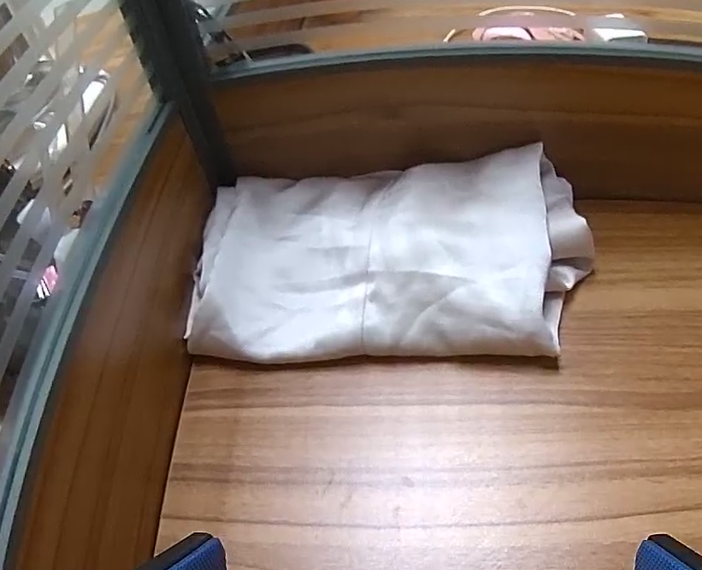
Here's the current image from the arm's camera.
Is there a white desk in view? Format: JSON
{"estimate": false}
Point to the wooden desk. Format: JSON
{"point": [591, 436]}
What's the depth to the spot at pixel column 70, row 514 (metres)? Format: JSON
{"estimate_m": 0.255}
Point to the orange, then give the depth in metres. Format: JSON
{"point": null, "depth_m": null}
